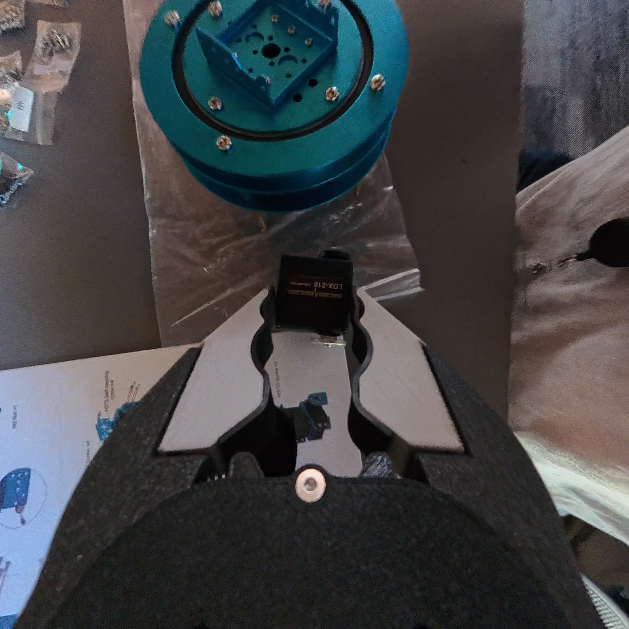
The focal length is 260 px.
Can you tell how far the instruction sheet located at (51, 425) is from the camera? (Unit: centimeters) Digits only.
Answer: 17
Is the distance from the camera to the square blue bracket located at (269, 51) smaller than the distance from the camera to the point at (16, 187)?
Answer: yes
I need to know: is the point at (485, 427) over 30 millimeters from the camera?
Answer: yes
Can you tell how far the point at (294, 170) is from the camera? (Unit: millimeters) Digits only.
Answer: 109
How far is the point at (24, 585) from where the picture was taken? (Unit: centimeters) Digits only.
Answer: 15
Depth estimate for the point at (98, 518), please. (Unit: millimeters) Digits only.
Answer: 50
